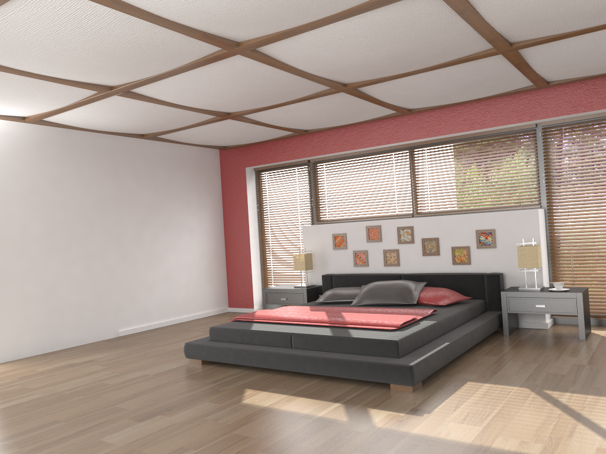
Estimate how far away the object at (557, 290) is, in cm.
487.5
